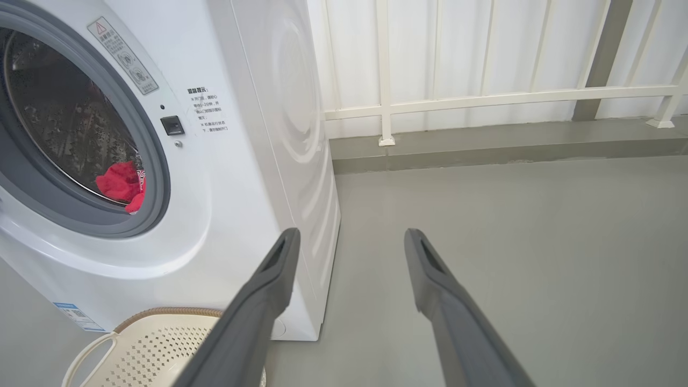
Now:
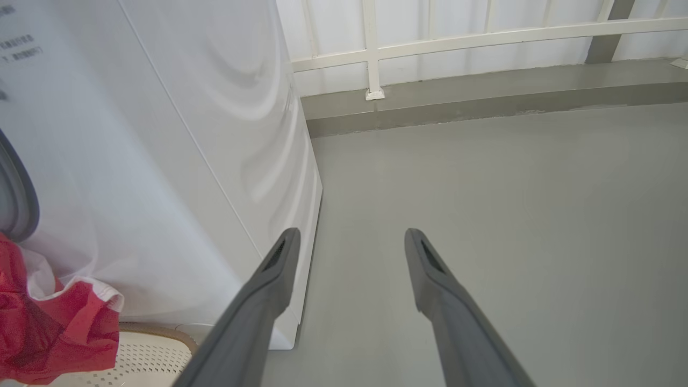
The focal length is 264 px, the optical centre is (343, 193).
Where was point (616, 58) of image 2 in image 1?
[599, 116]
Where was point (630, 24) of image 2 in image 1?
[606, 91]
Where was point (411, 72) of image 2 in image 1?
[419, 123]
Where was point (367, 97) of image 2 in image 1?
[380, 143]
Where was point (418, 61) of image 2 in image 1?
[425, 115]
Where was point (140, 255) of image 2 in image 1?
[232, 246]
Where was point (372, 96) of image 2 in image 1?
[384, 143]
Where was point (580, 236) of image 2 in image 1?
[556, 264]
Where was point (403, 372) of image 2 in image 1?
[406, 363]
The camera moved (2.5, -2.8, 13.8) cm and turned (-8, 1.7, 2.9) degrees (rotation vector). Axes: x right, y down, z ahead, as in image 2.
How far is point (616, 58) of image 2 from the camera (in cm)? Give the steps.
Match in image 1: (599, 116)
Lens distortion: too large to triangulate
Depth by eye ≈ 94.5 cm
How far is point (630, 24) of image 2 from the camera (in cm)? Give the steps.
Match in image 1: (606, 91)
Lens distortion: too large to triangulate
Depth by eye ≈ 76.7 cm
